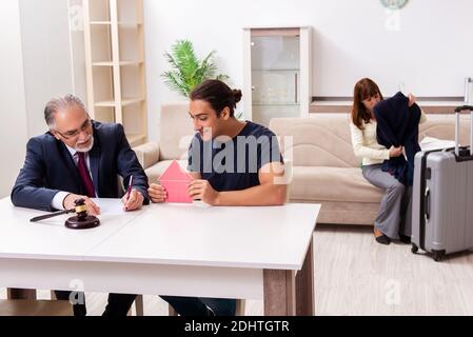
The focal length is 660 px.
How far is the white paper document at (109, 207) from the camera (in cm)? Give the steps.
Opposite edges: (93, 200), (121, 199)
Physical size ≈ 12.2 cm
Apparent size = √((121 − 93)² + (200 − 199)²) = 28 px
Distance from the camera = focal length × physical size ÷ apparent size = 660 × 12.2 ÷ 28 = 287.6 cm
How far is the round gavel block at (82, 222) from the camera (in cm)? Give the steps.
Opposite edges: (64, 222), (100, 222)
Physical size ≈ 13.2 cm
Apparent size = 100 − 64 = 36 px
Distance from the camera = focal length × physical size ÷ apparent size = 660 × 13.2 ÷ 36 = 242.0 cm
